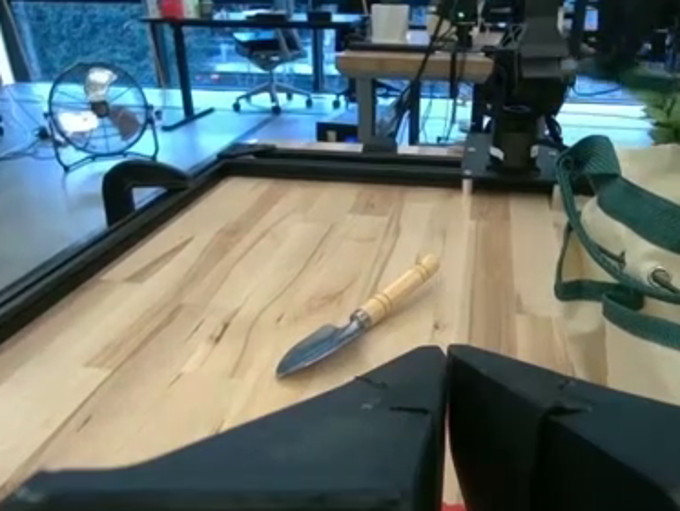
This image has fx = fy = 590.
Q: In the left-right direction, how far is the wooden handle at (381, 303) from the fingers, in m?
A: left by 0.019 m
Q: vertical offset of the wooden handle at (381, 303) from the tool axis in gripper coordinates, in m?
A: down by 0.119 m
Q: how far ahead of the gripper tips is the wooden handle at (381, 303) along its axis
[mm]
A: 315 mm
